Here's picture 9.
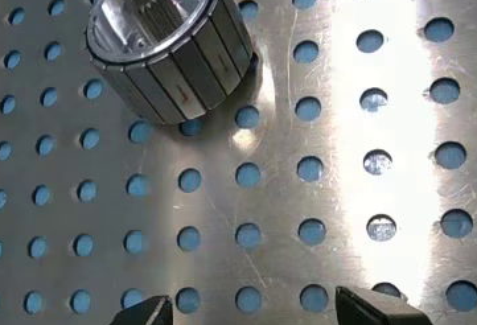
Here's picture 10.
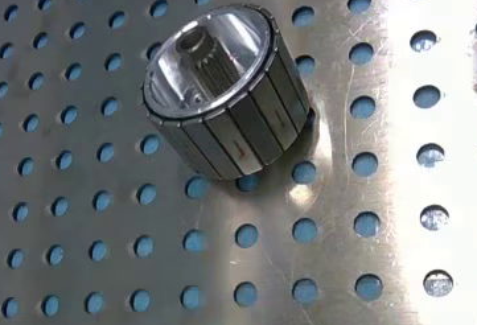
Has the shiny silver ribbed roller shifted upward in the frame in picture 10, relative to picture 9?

no

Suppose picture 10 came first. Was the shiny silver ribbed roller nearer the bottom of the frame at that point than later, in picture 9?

yes

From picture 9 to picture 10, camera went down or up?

up

